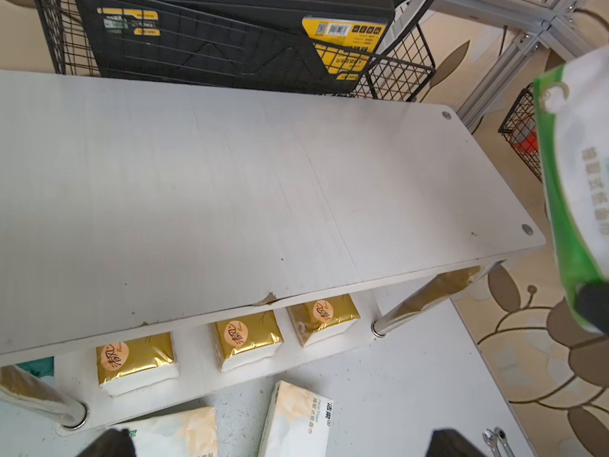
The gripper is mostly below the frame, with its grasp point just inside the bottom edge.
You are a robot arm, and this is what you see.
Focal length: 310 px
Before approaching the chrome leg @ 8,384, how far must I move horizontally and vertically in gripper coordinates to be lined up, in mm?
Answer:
The gripper should go 185 millimeters left and 73 millimeters down.
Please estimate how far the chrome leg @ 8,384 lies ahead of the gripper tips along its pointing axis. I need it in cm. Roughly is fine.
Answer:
9 centimeters from the fingertips.
